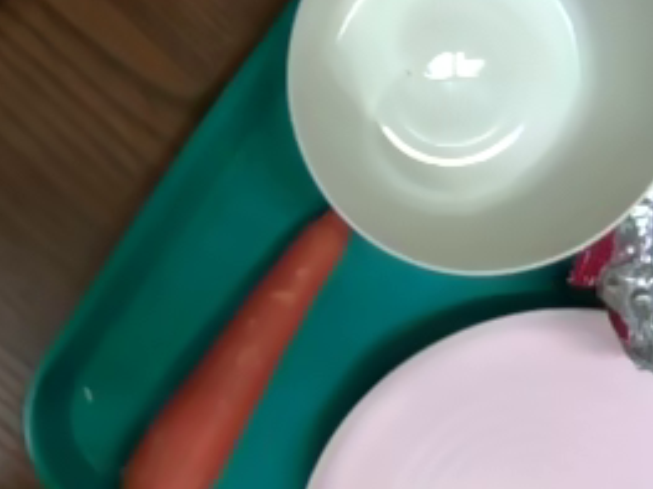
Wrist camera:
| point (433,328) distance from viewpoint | 30.3 cm |
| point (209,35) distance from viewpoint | 27.9 cm |
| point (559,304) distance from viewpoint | 30.7 cm |
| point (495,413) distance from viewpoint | 31.0 cm |
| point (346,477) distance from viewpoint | 30.4 cm |
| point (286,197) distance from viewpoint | 28.8 cm |
